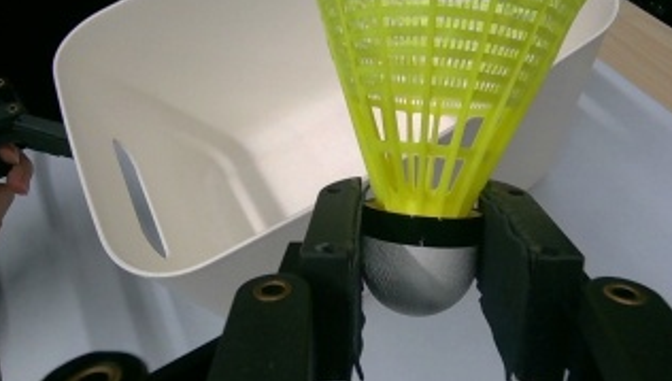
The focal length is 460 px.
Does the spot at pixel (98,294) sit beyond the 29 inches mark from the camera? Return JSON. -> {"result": false}
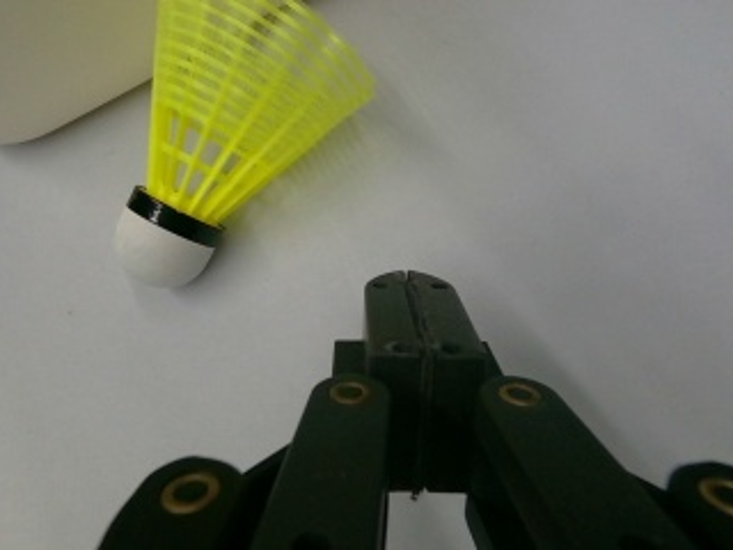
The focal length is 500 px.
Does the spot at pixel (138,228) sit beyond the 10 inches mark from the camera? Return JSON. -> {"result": false}
